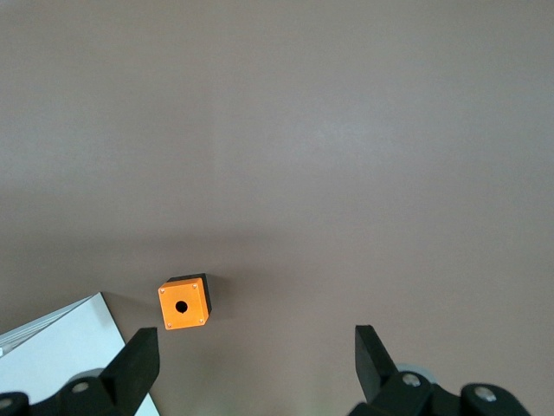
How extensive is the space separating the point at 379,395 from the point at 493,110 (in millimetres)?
660

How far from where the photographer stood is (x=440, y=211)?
24.53 inches

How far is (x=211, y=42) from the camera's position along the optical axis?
59.9 centimetres

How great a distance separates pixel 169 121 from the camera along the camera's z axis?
61.5 cm

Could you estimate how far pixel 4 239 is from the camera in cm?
64.2

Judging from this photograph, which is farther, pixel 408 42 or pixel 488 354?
pixel 488 354

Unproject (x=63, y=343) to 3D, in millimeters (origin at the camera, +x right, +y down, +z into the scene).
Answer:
(-330, 205, 508)

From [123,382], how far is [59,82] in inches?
26.50

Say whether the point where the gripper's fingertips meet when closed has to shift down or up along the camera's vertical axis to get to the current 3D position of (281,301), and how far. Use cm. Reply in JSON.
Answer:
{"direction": "down", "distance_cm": 11.7}

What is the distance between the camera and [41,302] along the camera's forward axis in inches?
25.76

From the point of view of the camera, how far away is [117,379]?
11.4 centimetres

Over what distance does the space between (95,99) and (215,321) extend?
18.72 inches

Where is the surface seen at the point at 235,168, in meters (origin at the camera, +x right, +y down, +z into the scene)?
(-0.080, -0.075, 0.622)

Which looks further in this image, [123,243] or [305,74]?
[123,243]

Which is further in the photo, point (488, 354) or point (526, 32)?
point (488, 354)

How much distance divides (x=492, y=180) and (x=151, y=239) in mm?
649

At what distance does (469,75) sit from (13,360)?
2.694 feet

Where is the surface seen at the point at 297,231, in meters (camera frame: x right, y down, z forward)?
(0.034, 0.042, 0.632)

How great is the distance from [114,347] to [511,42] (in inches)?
35.77

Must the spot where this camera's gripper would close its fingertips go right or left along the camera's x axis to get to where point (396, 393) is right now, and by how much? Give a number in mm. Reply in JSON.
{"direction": "right", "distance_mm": 45}

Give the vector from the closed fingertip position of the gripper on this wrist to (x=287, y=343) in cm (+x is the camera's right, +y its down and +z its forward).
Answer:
(2.8, 20.4, 49.2)

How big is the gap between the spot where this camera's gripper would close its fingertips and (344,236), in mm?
486

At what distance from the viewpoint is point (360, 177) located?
0.62 m

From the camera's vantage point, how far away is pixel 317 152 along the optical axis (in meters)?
0.62

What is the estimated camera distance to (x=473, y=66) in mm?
594
